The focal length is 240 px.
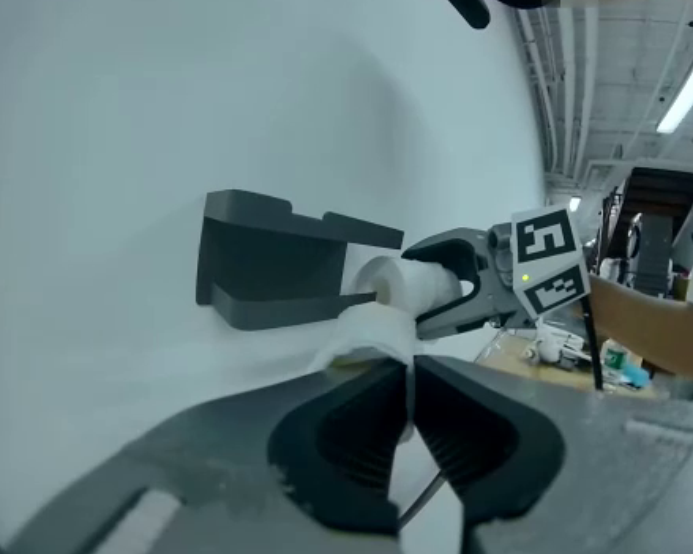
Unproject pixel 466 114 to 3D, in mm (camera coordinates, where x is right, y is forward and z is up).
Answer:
(304, 478, 426)

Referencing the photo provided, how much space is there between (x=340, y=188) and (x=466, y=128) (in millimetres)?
468

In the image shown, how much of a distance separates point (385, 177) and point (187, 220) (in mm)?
268

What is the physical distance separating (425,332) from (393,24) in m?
0.462

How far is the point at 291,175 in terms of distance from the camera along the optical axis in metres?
0.241

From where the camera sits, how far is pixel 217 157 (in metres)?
0.188

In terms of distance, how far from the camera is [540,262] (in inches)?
6.09

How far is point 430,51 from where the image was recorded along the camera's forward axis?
1.064ft

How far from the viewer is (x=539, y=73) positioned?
3.044 feet

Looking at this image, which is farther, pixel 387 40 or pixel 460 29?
pixel 460 29

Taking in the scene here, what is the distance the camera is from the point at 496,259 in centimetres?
20.9

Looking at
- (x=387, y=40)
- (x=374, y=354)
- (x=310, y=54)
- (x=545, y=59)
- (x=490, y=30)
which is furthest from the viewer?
(x=545, y=59)

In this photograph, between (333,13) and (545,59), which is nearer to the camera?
(333,13)

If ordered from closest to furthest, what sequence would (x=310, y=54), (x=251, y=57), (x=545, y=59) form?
(x=251, y=57)
(x=310, y=54)
(x=545, y=59)

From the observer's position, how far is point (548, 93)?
1.119 meters

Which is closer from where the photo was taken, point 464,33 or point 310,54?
point 310,54

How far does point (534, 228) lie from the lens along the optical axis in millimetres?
168

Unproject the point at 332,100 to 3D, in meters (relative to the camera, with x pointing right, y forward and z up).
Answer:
(-0.026, 0.240, 0.209)

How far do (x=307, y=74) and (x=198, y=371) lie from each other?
1.070 feet

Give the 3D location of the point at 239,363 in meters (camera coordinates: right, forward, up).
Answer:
(-0.115, 0.252, -0.093)

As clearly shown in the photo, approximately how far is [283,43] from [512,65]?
54.44 inches

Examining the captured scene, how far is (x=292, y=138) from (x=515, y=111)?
1.319 metres

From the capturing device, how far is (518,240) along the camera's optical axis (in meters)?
0.176
